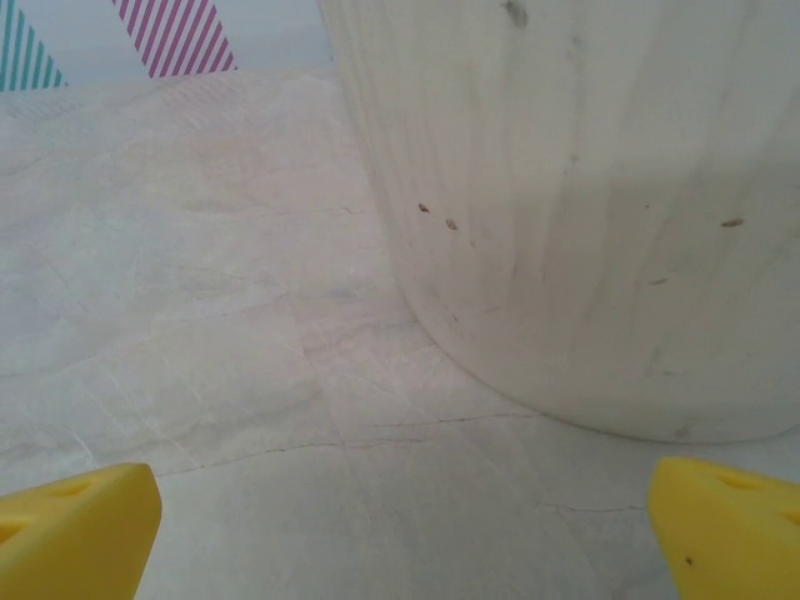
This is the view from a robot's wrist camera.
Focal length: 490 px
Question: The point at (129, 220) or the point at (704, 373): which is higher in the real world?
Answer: the point at (704, 373)

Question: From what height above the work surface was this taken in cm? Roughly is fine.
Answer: 17 cm

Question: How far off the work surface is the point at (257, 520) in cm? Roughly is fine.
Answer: 0 cm

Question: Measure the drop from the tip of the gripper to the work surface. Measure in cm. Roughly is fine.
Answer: 7 cm

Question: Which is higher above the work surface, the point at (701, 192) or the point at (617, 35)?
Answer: the point at (617, 35)

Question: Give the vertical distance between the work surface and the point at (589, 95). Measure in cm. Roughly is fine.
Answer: 13 cm

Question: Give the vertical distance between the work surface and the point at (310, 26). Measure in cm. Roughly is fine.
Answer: 2 cm

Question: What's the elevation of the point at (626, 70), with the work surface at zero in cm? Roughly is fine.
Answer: 13 cm

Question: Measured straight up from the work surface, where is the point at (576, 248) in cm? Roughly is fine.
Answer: 9 cm

